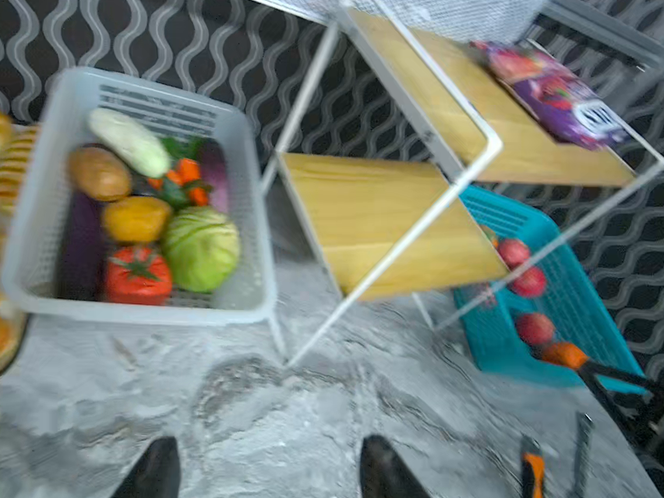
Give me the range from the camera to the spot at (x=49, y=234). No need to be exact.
Depth: 390 mm.

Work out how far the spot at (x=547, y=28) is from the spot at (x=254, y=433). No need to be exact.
Roughly 734 mm.

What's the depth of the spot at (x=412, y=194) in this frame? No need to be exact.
That's 569 mm.

